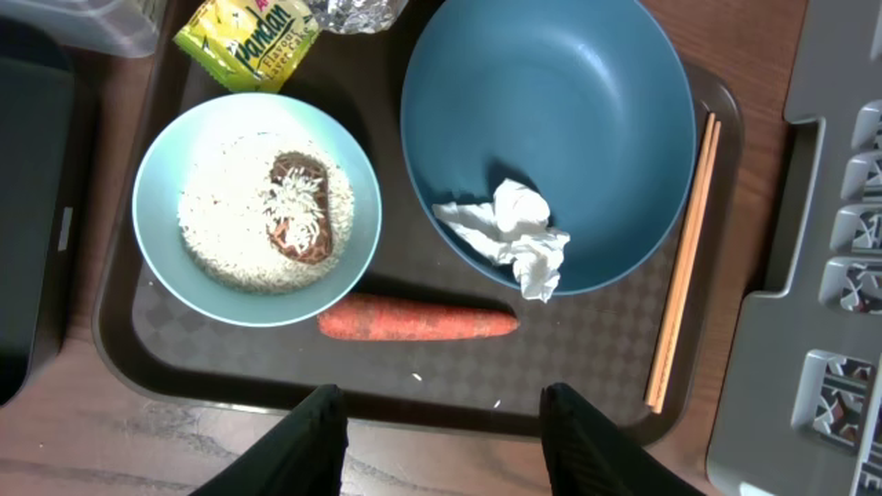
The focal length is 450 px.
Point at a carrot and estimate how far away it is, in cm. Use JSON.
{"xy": [368, 317], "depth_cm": 26.5}
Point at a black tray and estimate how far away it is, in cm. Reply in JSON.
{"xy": [458, 385], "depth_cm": 31.3}
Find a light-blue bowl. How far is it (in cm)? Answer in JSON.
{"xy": [243, 115], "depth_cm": 24.1}
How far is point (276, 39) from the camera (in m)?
0.259
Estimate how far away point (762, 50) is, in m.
0.379
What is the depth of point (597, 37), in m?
0.308
